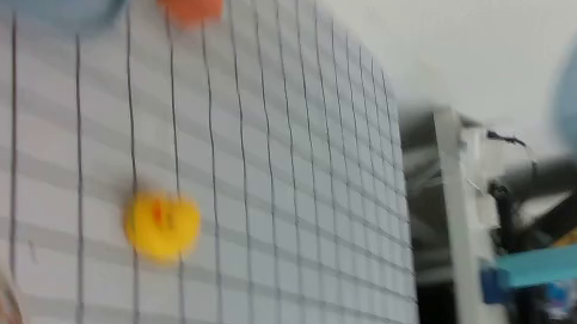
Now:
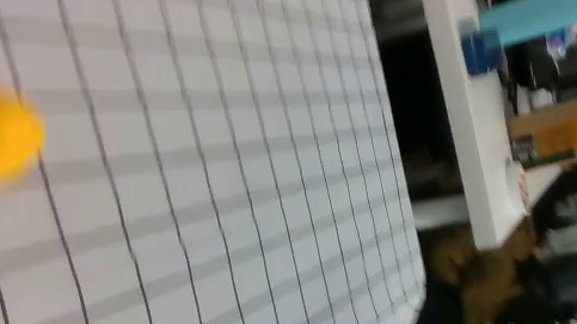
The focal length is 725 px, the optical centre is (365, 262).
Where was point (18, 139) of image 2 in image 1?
[185, 229]
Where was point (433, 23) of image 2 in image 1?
[456, 255]
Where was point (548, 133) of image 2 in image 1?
out of view
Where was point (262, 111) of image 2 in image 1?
[323, 277]
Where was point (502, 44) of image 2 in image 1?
[512, 286]
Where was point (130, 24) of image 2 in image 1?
[252, 187]
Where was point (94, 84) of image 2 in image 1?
[223, 218]
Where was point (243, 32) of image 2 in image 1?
[320, 217]
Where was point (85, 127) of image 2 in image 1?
[211, 245]
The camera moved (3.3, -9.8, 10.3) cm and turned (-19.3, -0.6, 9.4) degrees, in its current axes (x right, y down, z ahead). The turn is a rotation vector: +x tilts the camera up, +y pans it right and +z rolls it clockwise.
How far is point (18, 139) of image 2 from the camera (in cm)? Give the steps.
In image 1: (185, 229)
Lens distortion: small
Corrected for the turn = (185, 229) rotated by (19.3, 0.6, -9.4) degrees = (157, 5)
Parallax in x = 157 - 18 = 139 px
Pixels from centre = 157 - 365 = -208 px
Depth = (focal length · move right - pixels from centre · move ahead) / parallax = (725 · 3.3 - (-208) · 10.3) / 139 = (2392.5 - (-2142.4)) / 139 = 4534.9 / 139 = 32.6 cm
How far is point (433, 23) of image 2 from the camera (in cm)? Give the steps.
In image 1: (456, 255)
Lens distortion: small
Corrected for the turn = (456, 255) rotated by (19.3, 0.6, -9.4) degrees = (446, -16)
Parallax in y = -16 - 23 = -39 px
Pixels from centre = -16 - 262 = -278 px
Depth = (focal length · move down - pixels from centre · move ahead) / parallax = (725 · (-9.8) - (-278) · 10.3) / (-39) = (-7105 - (-2863.4)) / (-39) = -4241.6 / (-39) = 108.8 cm
